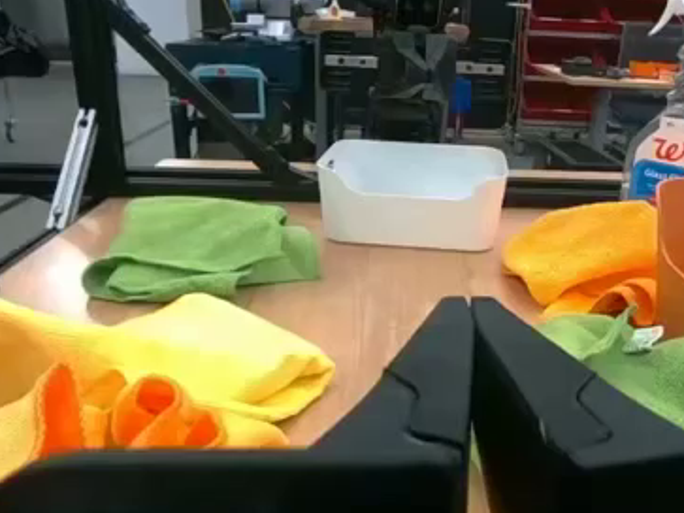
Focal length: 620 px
Prompt: My fingers vs the orange towel located at (68, 417): how far apart, left to right (inches)? Round it. Digits only. Use signs: + is right.
Response: -6

Prompt: For this image, determine the depth of the orange towel located at (68, 417). Report lengths in inches. Round it. Digits only.
Response: 9

Prompt: In the robot's wrist image, does the tool tip move up or down to aim at the orange towel located at (68, 417)?
Response: down

